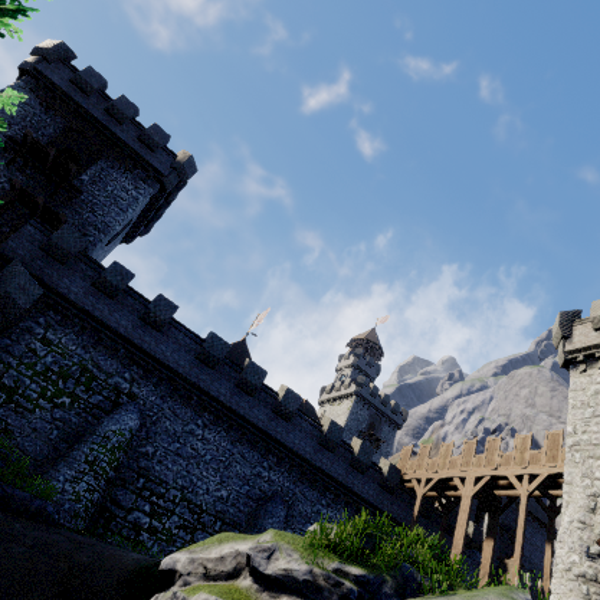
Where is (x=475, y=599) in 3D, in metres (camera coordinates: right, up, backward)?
(3.33, -5.62, -8.41)

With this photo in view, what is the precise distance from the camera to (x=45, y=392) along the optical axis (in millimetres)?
24700

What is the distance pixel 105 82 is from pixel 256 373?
22.1 m

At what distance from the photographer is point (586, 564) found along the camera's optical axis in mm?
16611

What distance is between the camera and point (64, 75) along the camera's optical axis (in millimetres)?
31788

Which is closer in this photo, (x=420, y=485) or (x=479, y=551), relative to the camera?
(x=420, y=485)

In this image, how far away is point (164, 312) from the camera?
27993mm

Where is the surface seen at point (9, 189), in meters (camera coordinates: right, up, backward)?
(-16.19, 6.32, -28.44)

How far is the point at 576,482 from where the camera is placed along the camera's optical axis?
1922 cm

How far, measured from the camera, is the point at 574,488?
62.6 feet

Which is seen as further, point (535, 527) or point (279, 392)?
point (535, 527)

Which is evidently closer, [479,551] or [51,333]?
[51,333]

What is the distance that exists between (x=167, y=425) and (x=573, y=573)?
20912mm

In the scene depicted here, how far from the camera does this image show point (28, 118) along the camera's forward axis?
3021 centimetres

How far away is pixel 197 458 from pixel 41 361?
9.57m

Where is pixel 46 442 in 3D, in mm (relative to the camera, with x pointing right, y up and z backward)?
(-11896, -6811, -24102)

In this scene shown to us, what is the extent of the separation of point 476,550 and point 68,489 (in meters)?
30.0

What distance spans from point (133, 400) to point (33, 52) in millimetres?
23168

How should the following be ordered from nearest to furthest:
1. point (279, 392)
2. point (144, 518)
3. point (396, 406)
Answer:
1. point (144, 518)
2. point (279, 392)
3. point (396, 406)

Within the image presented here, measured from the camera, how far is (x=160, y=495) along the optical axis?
2593 centimetres

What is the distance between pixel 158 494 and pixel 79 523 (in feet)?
13.9

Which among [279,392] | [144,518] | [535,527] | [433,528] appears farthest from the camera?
[535,527]

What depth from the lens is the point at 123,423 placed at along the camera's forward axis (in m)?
25.0
